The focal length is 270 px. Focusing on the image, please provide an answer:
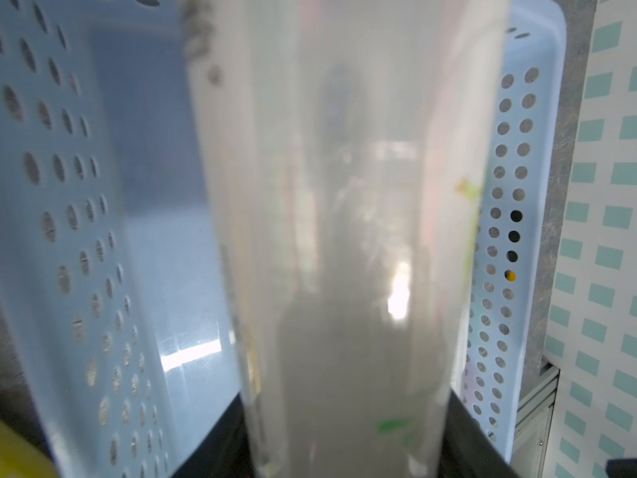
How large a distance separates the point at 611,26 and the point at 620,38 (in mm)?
22

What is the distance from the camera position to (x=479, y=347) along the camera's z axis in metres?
0.240

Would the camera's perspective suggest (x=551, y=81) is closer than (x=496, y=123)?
Yes

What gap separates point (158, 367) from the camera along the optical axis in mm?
165

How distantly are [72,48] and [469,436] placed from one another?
197mm

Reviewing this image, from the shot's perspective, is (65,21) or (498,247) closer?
(65,21)

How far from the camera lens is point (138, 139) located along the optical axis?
140 mm

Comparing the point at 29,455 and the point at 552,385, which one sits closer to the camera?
the point at 29,455

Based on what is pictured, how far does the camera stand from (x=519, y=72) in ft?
0.579

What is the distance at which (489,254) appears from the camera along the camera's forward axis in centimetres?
22.0

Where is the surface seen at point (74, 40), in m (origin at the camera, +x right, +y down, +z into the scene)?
(-0.105, -0.081, 0.124)

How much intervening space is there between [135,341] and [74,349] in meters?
0.064

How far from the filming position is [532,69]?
0.169 m

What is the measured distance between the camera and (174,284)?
15.9cm

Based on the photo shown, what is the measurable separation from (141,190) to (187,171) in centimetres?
2.3

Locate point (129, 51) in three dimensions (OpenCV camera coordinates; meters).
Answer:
(-0.088, -0.082, 0.131)

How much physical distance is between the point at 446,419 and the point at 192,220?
0.147 m

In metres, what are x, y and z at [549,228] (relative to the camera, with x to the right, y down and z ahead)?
(0.334, -0.015, 0.357)

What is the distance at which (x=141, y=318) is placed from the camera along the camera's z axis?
0.510 ft

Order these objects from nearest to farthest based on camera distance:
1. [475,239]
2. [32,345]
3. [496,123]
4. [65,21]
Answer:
[32,345], [65,21], [496,123], [475,239]

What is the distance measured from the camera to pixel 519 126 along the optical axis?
18.5 centimetres

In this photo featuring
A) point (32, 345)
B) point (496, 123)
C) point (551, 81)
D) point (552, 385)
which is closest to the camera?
point (32, 345)

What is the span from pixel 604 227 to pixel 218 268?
55.2 cm
